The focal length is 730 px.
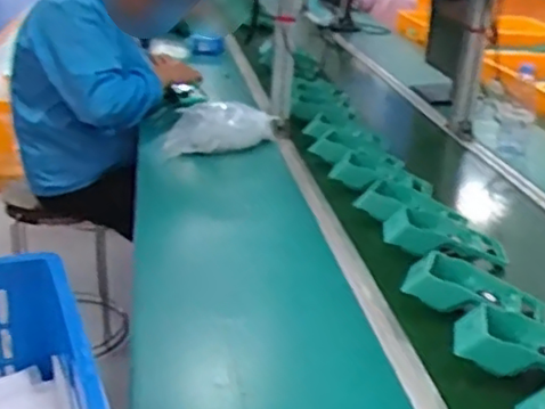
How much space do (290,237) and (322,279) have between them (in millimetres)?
121

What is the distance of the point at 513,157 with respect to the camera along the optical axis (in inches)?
70.88

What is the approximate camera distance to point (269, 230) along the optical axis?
108.2cm

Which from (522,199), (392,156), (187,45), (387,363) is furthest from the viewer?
(187,45)

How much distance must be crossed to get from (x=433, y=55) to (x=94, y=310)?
1.454m

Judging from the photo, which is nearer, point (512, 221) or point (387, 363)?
point (387, 363)

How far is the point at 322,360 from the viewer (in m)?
0.876

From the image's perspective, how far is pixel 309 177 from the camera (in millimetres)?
1446

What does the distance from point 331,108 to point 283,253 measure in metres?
0.960

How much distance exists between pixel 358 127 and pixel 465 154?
27.9 cm

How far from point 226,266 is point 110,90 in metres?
0.905

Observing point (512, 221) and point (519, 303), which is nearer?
point (519, 303)

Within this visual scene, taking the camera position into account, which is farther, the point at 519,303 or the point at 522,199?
the point at 522,199

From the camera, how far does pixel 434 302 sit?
1.007 meters

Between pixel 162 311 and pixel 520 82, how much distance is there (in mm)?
1095

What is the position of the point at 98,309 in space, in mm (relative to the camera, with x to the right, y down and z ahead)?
(-597, 360, 2499)

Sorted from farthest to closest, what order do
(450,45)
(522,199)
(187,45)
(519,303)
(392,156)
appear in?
1. (187,45)
2. (450,45)
3. (522,199)
4. (392,156)
5. (519,303)

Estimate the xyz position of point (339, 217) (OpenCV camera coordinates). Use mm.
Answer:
(122, 23, 1328)

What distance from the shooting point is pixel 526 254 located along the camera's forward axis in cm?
176.6

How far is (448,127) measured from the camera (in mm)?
1878

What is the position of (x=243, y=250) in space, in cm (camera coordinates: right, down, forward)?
(-4.3, 6.7, 106.7)

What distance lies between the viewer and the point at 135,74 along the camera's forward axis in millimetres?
1867

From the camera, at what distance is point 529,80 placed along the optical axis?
5.619 ft
